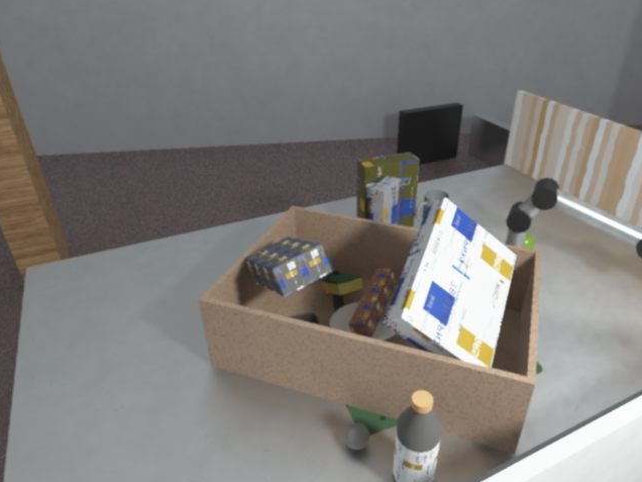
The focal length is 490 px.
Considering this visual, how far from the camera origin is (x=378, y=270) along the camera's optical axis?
3.625ft

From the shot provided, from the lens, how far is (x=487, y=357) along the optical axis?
2.641 feet

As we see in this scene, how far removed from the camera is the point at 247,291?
107.6 cm

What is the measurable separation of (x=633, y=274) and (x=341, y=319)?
80.1cm

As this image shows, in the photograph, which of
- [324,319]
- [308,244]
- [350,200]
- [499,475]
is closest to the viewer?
[499,475]

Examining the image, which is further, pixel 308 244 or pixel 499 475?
pixel 308 244

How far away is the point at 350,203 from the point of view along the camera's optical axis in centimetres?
161.0

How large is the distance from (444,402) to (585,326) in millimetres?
475

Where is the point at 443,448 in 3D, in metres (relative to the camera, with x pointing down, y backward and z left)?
(0.356, -0.826, -0.211)

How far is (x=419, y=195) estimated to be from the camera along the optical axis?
5.413 ft

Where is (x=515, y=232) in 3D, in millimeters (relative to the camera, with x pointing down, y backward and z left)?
(-20, -1184, -485)

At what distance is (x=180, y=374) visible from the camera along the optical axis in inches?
39.29

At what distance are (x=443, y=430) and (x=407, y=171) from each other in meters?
0.745

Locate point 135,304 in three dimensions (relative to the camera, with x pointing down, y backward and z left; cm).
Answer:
(15.0, -119.3, 43.5)

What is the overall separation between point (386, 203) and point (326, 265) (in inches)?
16.05

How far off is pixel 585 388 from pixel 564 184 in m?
0.915

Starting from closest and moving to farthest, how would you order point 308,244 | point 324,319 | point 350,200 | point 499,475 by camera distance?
point 499,475
point 308,244
point 324,319
point 350,200

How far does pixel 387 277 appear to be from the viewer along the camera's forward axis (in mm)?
1071

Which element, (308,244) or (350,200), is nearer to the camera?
(308,244)

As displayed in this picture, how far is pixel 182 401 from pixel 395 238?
57.2cm

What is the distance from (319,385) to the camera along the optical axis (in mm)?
915

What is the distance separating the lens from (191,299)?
120.2cm
